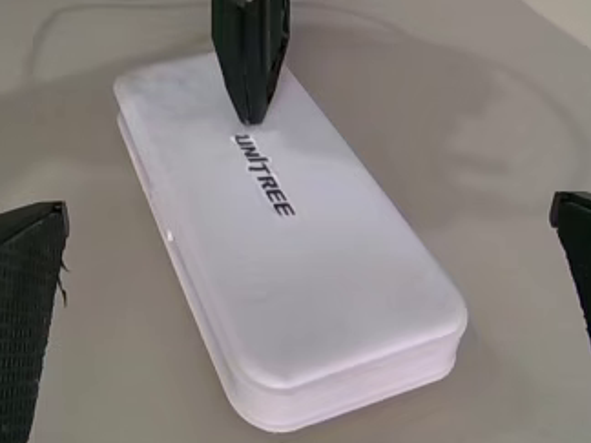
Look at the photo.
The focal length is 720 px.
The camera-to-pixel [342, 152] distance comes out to 0.311 metres.
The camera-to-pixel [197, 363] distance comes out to 0.265 metres.
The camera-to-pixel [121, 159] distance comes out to 0.342 metres.
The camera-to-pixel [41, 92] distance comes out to 0.376 metres.
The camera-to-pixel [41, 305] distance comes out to 0.090 metres.
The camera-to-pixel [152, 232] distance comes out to 0.311 metres.
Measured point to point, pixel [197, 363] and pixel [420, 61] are 0.238 metres apart.
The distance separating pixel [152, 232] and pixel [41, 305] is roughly 0.222 metres.
